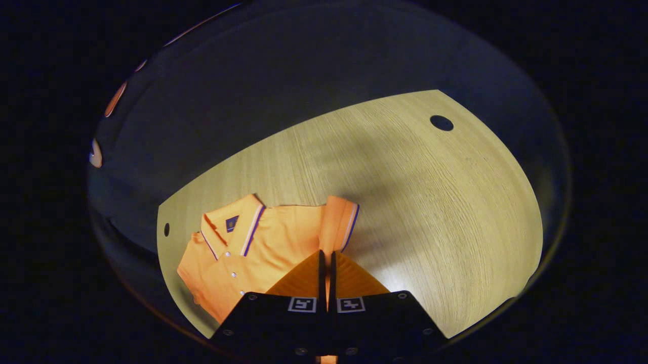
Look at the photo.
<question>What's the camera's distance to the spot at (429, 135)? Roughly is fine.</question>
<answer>25 centimeters.</answer>
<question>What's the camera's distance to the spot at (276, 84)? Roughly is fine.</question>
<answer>21 centimeters.</answer>
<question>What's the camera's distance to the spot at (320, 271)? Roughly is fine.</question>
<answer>11 centimeters.</answer>
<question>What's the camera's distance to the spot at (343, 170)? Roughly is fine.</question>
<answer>26 centimeters.</answer>
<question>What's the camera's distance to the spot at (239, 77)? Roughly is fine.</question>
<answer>17 centimeters.</answer>
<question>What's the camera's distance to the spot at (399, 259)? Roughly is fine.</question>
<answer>17 centimeters.</answer>
